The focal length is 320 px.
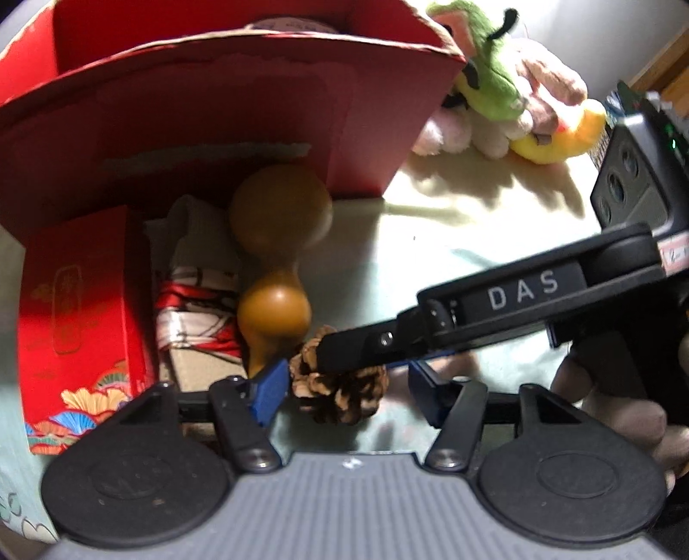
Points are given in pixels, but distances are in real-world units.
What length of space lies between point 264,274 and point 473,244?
17.1 cm

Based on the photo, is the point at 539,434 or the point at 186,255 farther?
the point at 186,255

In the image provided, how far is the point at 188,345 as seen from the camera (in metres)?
0.14

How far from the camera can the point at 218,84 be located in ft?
0.35

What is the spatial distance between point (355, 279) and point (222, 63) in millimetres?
153

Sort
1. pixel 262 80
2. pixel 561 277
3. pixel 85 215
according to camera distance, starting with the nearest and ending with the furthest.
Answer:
pixel 561 277
pixel 262 80
pixel 85 215

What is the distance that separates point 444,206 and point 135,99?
232mm

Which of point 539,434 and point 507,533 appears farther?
point 539,434

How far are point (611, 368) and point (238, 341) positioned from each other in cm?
18.3

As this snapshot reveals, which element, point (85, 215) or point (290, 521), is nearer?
point (290, 521)

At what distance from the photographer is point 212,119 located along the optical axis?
0.12 m

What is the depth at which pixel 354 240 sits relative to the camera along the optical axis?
222 millimetres

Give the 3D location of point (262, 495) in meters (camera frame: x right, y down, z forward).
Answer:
(-0.016, 0.037, 0.046)

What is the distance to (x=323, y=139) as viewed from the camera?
0.16 metres

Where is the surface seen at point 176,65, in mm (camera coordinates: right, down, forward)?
(-70, -88, 90)

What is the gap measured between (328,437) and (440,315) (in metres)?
0.12

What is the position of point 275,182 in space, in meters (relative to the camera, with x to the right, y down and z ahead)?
(-0.040, -0.054, 0.155)

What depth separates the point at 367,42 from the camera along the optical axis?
10.6 cm

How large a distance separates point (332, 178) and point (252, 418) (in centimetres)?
16.3

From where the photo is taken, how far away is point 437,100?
150 mm

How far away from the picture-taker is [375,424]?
186 mm

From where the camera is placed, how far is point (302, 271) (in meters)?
0.21

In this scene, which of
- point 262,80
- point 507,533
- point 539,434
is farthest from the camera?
point 262,80
